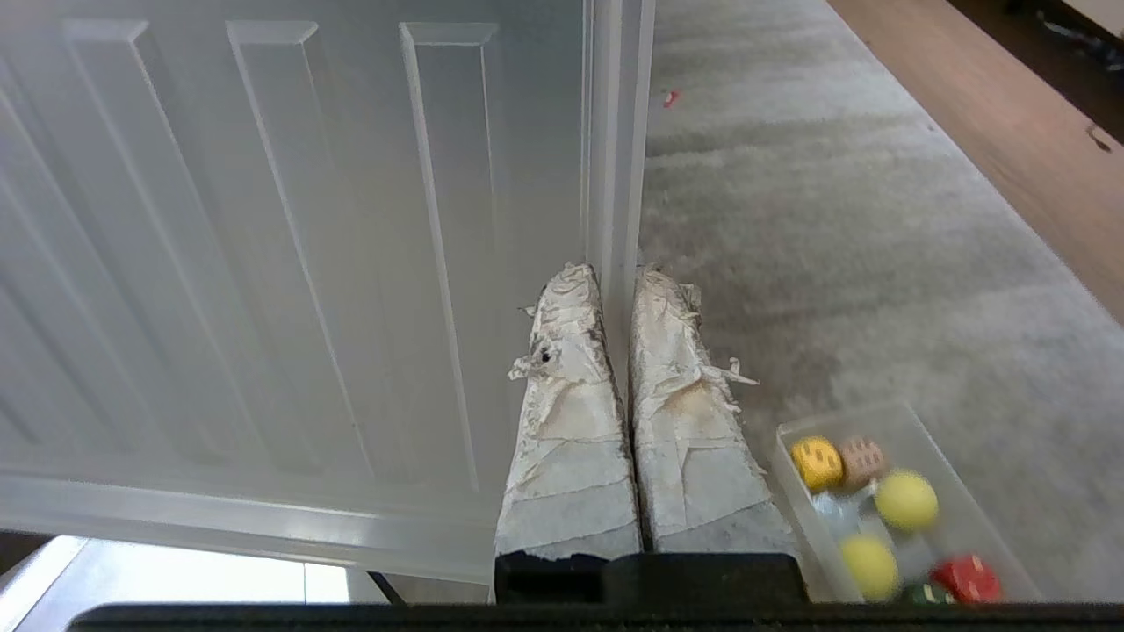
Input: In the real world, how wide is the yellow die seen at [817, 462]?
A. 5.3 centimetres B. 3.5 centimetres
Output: A
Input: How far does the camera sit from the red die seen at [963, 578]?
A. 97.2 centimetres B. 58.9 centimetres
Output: B
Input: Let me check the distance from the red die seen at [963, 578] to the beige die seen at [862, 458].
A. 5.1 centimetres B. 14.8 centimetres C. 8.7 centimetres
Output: B
